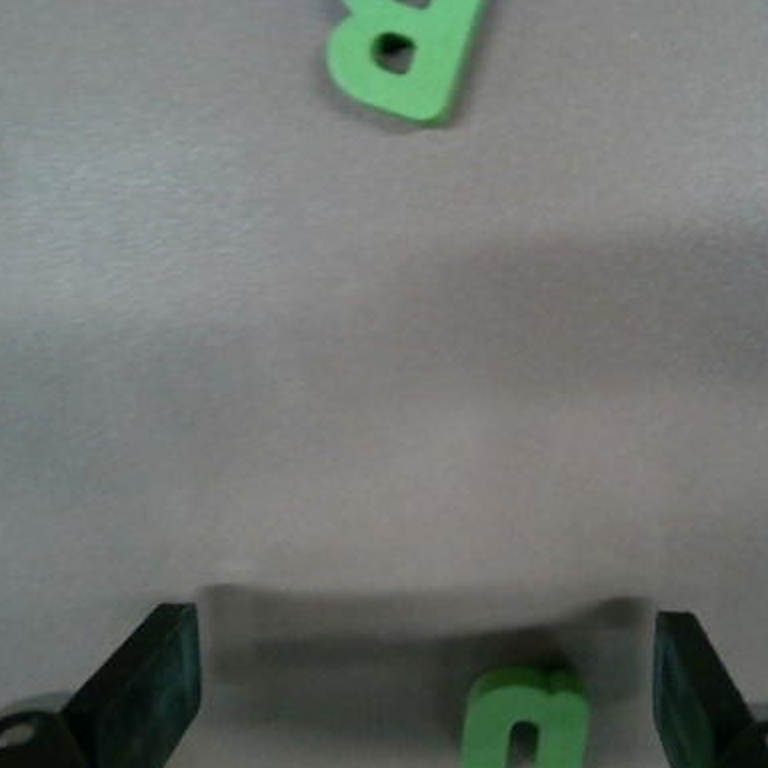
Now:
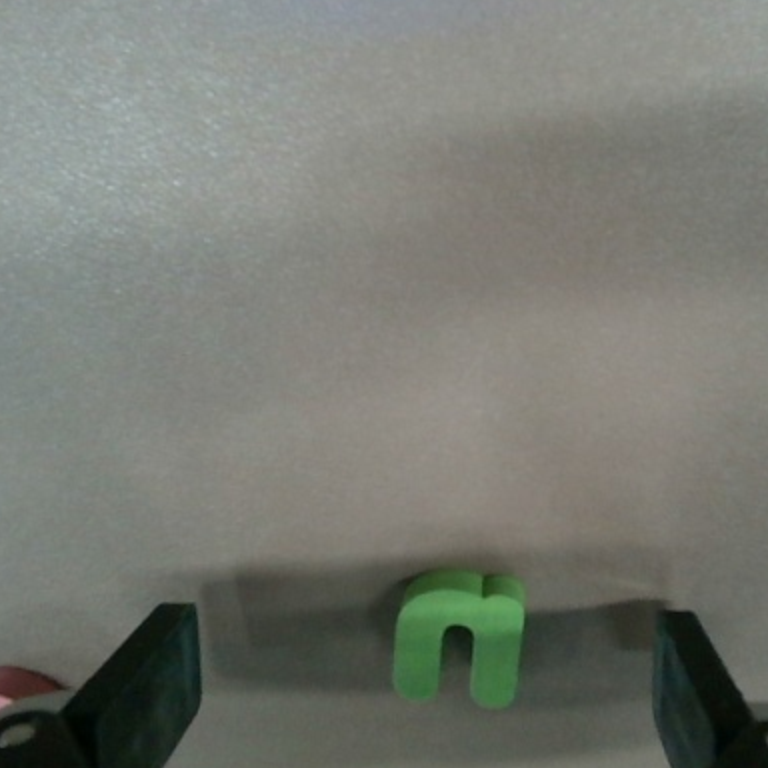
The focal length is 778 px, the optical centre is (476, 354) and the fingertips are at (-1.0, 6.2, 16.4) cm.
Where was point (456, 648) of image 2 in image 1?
[524, 747]
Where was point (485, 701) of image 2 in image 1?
out of view
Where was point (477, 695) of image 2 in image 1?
out of view
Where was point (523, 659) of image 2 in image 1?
[587, 757]
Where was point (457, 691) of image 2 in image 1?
out of view
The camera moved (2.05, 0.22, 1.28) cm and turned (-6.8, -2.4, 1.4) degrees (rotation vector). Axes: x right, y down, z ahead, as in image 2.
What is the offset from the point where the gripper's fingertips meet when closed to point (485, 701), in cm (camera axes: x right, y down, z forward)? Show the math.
Same point in image 1: out of view, so can't triangulate
Depth by eye ≈ 14.5 cm
Right of the camera = (x - centre x) · depth / focal length = (485 - 476) · 14.5 / 778 = 0.2 cm
Down from the camera = (y - centre y) · depth / focal length = (701 - 354) · 14.5 / 778 = 6.5 cm
Offset = (right, down, depth) - fingertips = (0.2, 6.5, 14.5) - (-1.0, 6.2, 16.4) = (1.2, 0.3, -1.9) cm
Between the fingers? yes
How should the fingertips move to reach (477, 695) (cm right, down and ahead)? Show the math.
Same point in image 1: out of view, so can't triangulate
Depth by eye ≈ 14.5 cm
Right of the camera = (x - centre x) · depth / focal length = (477 - 476) · 14.5 / 778 = 0.0 cm
Down from the camera = (y - centre y) · depth / focal length = (695 - 354) · 14.5 / 778 = 6.4 cm
Offset = (right, down, depth) - fingertips = (0.0, 6.4, 14.5) - (-1.0, 6.2, 16.4) = (1.0, 0.2, -1.9) cm
Between the fingers? yes
